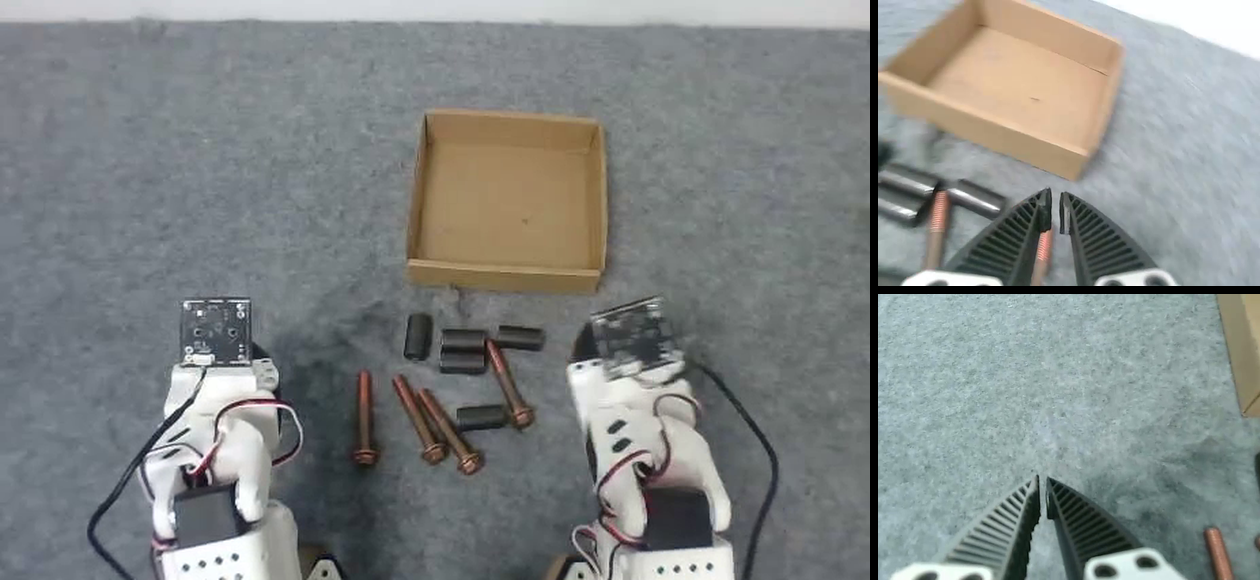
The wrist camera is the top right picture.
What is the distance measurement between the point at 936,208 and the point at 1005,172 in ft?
0.175

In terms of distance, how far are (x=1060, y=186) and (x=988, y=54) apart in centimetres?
18.1

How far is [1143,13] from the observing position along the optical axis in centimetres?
46.8

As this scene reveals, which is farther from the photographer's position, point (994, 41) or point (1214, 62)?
point (1214, 62)

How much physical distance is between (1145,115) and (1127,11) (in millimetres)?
248

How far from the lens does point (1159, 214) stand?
237 millimetres

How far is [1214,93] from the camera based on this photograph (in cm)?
38.4

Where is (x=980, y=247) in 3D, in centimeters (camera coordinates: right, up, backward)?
(-3.0, -3.4, -8.8)

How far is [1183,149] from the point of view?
0.989ft

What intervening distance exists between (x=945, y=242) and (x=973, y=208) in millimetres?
26

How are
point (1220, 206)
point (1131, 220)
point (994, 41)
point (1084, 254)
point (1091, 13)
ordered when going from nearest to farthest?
point (1084, 254) → point (1131, 220) → point (1220, 206) → point (994, 41) → point (1091, 13)

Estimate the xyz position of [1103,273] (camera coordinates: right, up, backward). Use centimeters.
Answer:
(0.9, -3.8, -8.0)

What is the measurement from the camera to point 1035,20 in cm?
30.6

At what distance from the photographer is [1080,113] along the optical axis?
0.929 ft

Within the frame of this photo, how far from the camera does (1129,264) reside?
0.082 m

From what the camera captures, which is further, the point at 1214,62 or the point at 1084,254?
the point at 1214,62

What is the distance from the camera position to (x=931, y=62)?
0.848 feet

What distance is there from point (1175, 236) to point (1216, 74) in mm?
295

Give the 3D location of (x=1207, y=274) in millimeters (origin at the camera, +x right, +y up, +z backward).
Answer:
(107, -106, -217)

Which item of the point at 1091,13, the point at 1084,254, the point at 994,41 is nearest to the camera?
the point at 1084,254

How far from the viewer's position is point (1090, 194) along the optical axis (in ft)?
0.744

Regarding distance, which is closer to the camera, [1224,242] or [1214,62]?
[1224,242]

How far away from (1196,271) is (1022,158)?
166mm
